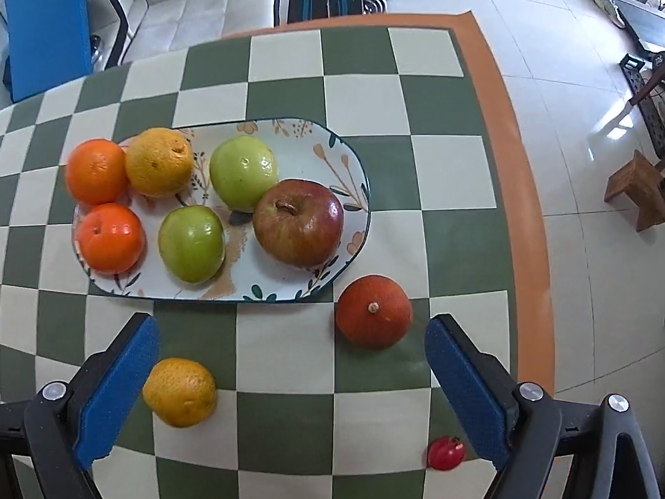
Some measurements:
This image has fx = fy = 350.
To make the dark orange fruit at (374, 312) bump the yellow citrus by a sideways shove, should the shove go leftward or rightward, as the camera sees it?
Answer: Leftward.
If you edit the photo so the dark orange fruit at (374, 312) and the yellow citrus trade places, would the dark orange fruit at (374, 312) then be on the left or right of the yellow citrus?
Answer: Left.
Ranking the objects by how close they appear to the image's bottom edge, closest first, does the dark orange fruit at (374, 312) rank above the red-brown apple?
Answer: Yes.
